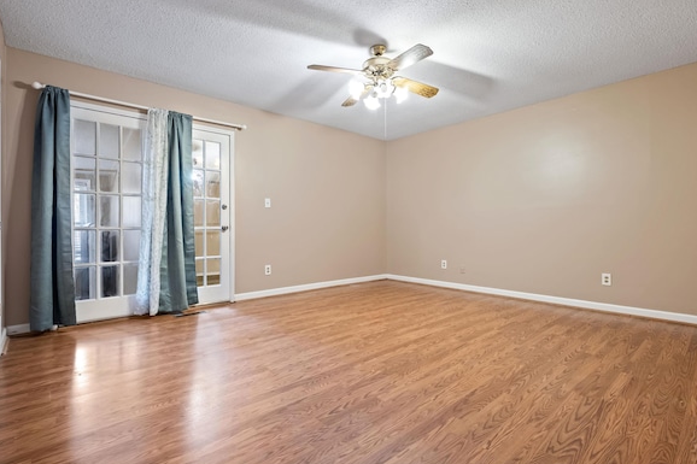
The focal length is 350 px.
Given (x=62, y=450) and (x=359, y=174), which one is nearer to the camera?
(x=62, y=450)

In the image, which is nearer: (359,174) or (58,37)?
(58,37)

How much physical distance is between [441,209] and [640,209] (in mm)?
2315

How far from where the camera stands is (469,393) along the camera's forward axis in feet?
5.93

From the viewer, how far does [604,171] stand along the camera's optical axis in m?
3.52

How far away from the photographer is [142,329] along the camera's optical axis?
122 inches

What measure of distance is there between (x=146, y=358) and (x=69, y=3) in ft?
7.92

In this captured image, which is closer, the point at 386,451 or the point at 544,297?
the point at 386,451

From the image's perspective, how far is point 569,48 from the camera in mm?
2796

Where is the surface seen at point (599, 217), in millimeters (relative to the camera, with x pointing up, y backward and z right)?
(151, -3549, 2631)

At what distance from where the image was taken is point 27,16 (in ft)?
8.24

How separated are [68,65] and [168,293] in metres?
2.24

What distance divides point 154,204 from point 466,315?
329 cm

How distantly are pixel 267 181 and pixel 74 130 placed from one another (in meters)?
1.93

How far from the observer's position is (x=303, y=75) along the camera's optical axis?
11.1 ft

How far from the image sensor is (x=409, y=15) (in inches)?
94.1

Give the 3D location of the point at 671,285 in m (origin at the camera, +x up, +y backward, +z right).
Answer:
(-0.49, -3.13, 3.00)

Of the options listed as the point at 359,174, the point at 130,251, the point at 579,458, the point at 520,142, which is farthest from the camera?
the point at 359,174

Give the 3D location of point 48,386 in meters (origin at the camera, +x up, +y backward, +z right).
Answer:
(-0.86, -1.97, -1.66)

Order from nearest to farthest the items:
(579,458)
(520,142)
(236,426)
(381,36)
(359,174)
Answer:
(579,458) < (236,426) < (381,36) < (520,142) < (359,174)

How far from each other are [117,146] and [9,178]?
2.79ft

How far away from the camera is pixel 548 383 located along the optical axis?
191cm

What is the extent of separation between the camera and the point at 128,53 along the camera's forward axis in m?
3.01
